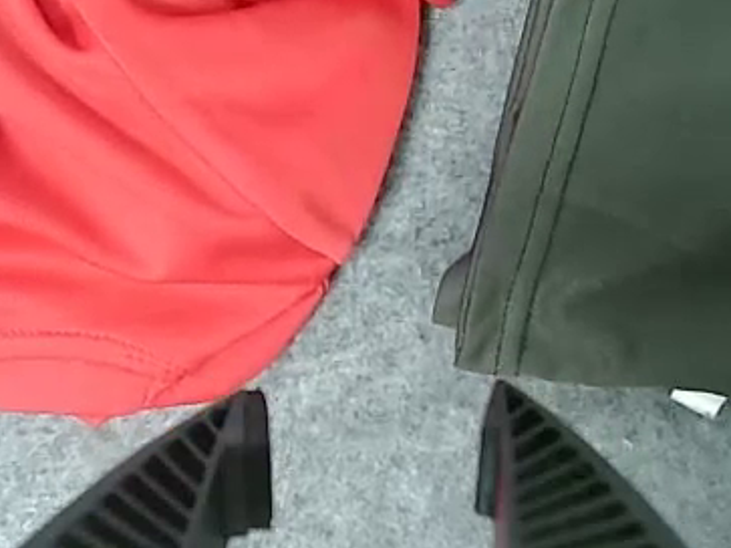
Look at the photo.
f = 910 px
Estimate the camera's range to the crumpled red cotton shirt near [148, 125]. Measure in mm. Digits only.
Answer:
223
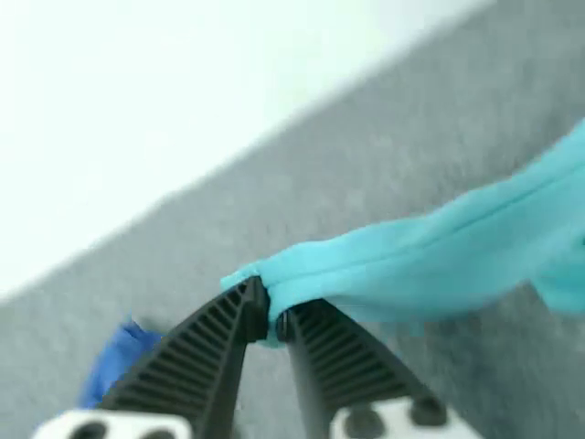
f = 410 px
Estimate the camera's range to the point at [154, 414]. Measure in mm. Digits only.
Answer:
77
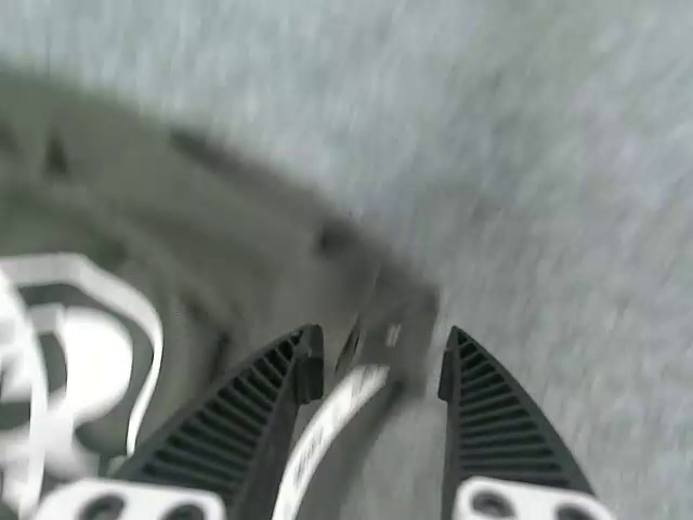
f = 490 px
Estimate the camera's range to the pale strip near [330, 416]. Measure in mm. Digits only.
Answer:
205
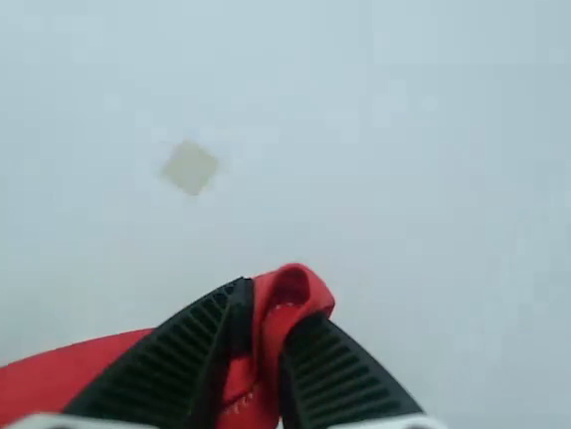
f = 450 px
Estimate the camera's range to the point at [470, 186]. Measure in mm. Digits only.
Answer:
635
